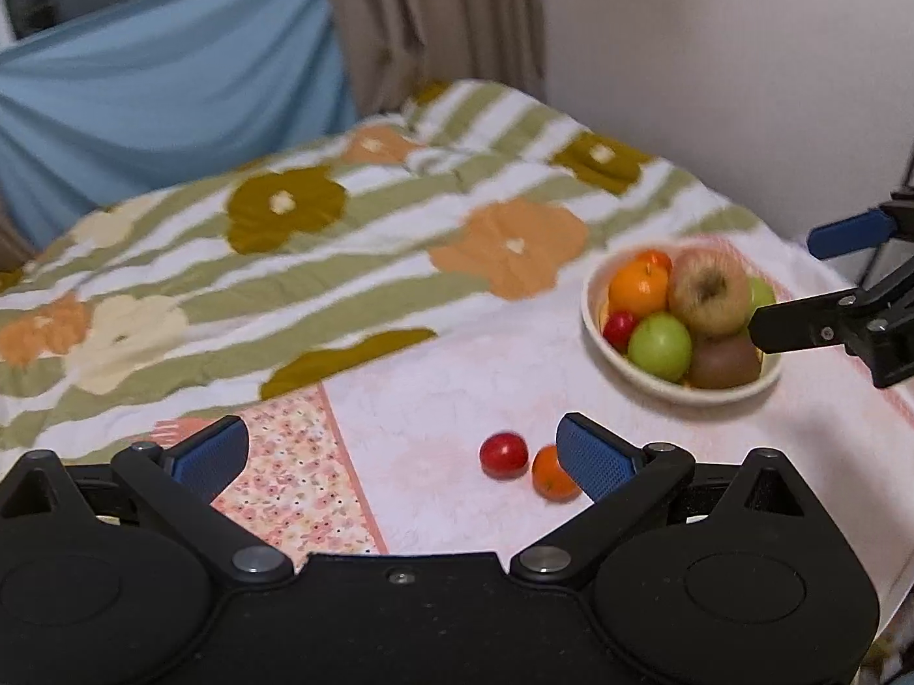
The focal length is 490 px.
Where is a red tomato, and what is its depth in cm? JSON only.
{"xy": [502, 455], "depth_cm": 31.1}
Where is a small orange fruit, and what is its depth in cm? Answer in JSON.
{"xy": [542, 476], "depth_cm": 29.1}
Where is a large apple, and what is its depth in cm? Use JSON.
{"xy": [658, 346], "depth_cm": 31.9}
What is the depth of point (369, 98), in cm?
132.1
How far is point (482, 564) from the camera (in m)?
0.061
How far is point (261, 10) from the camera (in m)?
1.182
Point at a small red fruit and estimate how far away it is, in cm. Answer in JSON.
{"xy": [619, 328], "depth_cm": 35.7}
